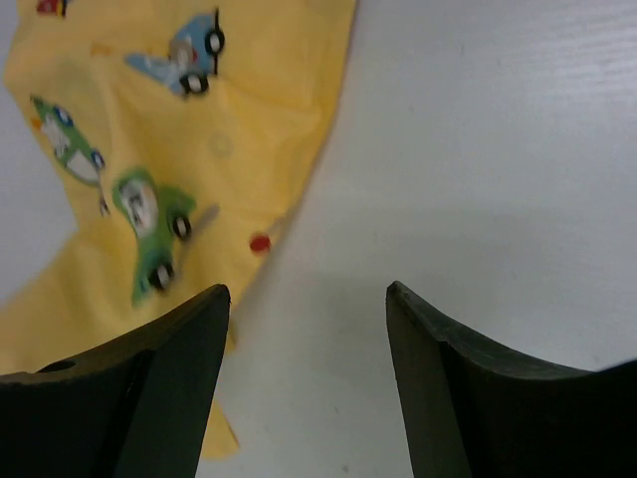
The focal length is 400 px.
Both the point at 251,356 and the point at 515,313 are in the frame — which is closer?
the point at 515,313

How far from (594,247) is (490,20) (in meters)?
0.123

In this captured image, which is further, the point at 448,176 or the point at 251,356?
the point at 251,356

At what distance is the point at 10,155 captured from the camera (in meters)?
0.428

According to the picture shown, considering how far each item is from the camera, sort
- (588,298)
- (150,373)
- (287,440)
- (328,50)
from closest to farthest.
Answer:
(150,373) → (588,298) → (328,50) → (287,440)

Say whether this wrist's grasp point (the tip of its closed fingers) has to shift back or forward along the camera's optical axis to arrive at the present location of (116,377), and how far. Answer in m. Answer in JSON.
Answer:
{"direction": "back", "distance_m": 0.080}

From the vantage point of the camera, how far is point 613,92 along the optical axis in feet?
0.576

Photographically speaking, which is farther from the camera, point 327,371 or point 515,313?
point 327,371

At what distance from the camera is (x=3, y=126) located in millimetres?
425

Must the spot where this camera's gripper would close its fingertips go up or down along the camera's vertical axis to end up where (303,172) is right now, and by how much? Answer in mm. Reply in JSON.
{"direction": "up", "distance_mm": 63}

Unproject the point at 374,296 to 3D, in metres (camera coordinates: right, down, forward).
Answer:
(0.034, 0.034, 0.247)

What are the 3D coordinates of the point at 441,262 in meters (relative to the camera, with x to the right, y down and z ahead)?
(0.069, 0.012, 0.224)

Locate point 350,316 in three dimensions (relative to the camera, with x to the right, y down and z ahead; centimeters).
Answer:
(2.0, 4.8, 25.7)

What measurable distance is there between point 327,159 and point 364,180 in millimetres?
28

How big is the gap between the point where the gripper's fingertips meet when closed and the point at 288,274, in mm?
127

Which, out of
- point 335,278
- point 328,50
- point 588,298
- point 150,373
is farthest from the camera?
point 335,278

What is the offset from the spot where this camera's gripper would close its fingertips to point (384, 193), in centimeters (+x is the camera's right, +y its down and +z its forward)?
(4.3, -4.8, 8.4)

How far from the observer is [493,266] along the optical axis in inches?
8.30

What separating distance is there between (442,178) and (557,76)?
0.071 meters

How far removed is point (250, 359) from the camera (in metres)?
0.305

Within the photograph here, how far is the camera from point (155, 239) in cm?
25.1

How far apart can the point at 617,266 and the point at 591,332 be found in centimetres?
3.5

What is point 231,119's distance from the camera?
0.242 meters

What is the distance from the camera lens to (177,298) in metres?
0.260

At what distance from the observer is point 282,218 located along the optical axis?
262mm

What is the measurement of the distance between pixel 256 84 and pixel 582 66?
0.172 m

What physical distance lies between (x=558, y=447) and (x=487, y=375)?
0.68 inches
